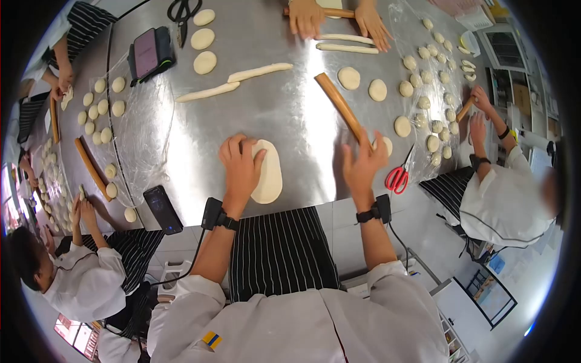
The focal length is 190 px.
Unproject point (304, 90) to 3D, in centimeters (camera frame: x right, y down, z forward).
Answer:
(4.9, -23.6, 43.0)

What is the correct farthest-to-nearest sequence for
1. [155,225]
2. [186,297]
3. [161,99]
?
1. [155,225]
2. [161,99]
3. [186,297]

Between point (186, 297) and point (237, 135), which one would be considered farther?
point (237, 135)

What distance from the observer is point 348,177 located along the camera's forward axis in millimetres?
443

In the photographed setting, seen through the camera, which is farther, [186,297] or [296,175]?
[296,175]

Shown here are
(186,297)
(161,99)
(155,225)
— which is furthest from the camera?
(155,225)

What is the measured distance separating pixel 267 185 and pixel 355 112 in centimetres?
31.5

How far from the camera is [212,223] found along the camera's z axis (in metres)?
0.373

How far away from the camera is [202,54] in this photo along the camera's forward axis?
0.345 metres

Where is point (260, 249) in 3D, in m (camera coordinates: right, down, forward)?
(-0.091, 0.237, 0.640)

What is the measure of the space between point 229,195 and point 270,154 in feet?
0.483

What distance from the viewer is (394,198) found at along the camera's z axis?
5.228ft

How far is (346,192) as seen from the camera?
0.541 meters

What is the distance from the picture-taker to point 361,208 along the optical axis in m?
0.438

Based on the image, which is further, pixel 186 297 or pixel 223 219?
pixel 223 219

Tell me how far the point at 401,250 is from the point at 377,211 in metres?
1.972

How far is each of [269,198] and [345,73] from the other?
0.390 metres

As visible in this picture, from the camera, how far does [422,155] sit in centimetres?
53.4

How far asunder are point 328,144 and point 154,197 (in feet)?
1.753

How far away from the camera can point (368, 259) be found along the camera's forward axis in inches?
17.13

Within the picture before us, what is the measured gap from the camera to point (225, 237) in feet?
1.289

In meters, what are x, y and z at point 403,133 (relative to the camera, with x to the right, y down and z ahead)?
(0.371, -0.156, 0.482)

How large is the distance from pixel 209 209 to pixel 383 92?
55.3 centimetres
